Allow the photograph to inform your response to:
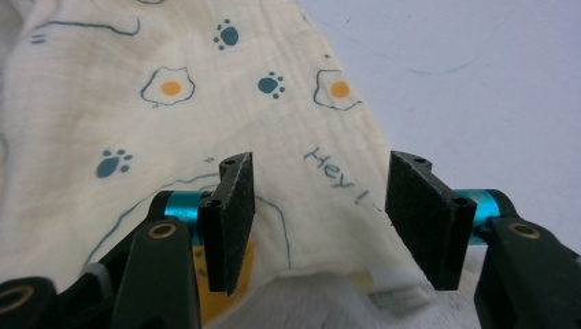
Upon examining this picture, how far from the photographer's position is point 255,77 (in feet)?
0.540

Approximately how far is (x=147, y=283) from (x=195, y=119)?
0.109 m

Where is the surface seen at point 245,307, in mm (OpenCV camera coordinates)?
(-14, 46, 95)

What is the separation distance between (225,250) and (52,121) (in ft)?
0.405

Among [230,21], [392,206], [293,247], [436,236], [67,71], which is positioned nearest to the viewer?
[436,236]

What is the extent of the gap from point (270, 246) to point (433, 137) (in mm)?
98

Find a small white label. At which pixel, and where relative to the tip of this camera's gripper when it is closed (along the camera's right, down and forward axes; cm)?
(393,281), offset (3.2, 4.0, 0.4)

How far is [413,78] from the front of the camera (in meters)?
0.167

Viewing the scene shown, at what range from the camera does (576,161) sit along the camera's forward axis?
143mm

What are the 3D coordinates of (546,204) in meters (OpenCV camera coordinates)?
(0.115, 0.018, 0.133)

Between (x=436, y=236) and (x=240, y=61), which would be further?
(x=240, y=61)

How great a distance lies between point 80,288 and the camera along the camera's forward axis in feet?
0.182

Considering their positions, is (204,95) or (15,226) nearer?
(15,226)

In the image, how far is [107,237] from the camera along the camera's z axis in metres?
0.109

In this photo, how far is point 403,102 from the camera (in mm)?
159

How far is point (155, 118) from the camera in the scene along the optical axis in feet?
0.494

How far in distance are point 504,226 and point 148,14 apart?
0.206 metres

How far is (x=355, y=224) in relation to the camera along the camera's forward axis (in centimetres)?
12.6
